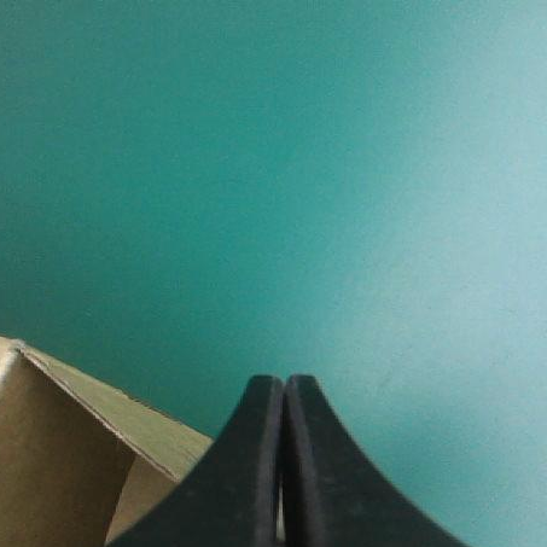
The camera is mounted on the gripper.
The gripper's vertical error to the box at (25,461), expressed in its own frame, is 3.9 cm down.
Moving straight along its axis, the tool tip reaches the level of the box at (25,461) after 3.4 cm.
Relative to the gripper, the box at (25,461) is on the left.
